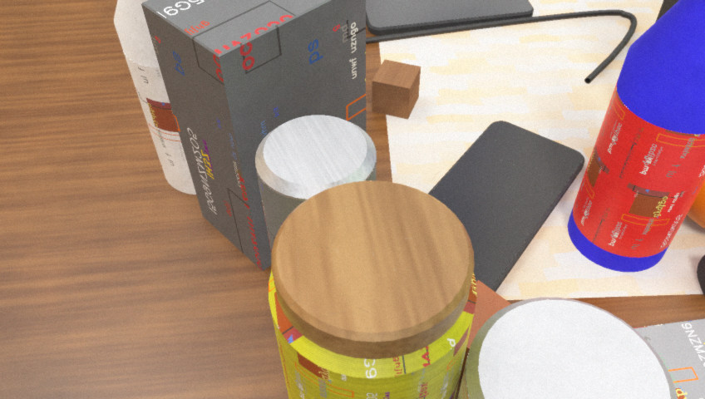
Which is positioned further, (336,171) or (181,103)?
(181,103)

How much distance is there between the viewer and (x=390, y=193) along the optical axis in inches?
9.35

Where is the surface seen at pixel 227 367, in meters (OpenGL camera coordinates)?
(-0.069, -0.093, -0.350)

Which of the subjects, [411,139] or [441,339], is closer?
[441,339]

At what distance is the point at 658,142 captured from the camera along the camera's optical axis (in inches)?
12.47

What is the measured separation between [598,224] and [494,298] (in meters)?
0.090

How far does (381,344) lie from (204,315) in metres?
0.202

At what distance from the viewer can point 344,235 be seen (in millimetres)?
224

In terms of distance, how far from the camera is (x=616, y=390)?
0.221m

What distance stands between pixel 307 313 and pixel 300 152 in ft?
0.296

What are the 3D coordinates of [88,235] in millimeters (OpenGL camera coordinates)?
(-175, -24, -418)

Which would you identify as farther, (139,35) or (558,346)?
(139,35)

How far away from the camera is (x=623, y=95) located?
32.3cm

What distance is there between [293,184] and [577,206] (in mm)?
212

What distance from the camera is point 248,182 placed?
339 mm

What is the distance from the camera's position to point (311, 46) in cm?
31.8

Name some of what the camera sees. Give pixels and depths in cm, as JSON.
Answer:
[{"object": "phone", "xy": [506, 193], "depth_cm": 42.5}, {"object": "block", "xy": [396, 89], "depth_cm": 47.6}]

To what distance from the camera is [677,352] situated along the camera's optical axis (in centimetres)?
33.4
